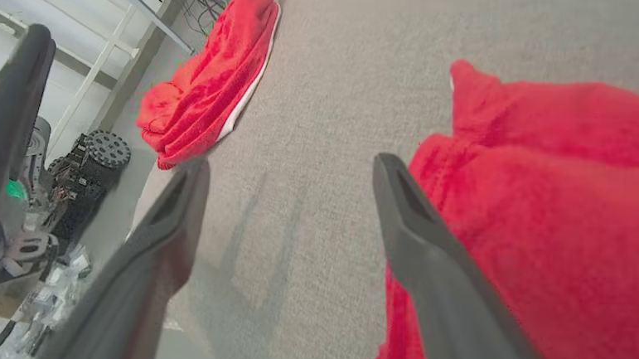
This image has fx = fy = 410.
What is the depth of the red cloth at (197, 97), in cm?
43.2
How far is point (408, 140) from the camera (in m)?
0.215
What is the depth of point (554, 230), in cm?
11.3
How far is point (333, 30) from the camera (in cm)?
32.6
